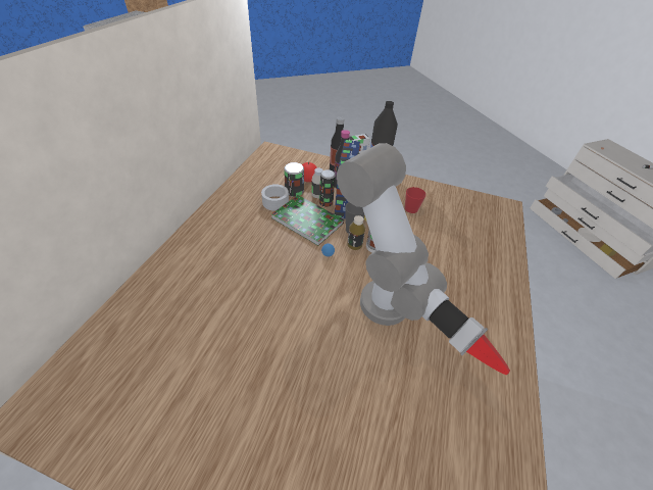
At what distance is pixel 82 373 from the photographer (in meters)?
0.807

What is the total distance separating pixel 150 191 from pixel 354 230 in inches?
24.96

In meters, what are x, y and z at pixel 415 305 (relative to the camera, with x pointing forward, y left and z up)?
(0.838, -0.220, -0.150)

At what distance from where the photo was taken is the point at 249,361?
0.847 meters

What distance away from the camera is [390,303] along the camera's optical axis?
0.911 metres

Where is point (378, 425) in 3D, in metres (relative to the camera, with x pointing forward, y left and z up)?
(0.760, -0.115, -0.402)

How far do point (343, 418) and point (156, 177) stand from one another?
86.0 cm

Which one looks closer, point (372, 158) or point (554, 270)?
point (372, 158)

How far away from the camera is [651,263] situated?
2112 mm

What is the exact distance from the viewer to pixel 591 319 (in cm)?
190.5

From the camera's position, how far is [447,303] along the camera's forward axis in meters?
0.835

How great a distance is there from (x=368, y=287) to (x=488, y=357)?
0.349 m

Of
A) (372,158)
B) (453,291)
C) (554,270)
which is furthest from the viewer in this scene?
(554,270)

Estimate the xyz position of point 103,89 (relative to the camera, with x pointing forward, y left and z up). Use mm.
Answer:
(798, 523, 365)

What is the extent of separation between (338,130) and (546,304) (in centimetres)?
159.0

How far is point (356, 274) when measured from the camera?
1.062m

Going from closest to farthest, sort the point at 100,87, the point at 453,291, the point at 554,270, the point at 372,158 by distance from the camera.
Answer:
the point at 372,158 → the point at 100,87 → the point at 453,291 → the point at 554,270

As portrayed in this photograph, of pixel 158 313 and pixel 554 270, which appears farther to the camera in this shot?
pixel 554 270

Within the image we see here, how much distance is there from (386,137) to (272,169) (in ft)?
1.594

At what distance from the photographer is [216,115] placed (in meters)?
1.239

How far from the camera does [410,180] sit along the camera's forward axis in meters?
1.434

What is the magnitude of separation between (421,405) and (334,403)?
0.205 meters

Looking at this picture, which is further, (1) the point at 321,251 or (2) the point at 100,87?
(1) the point at 321,251
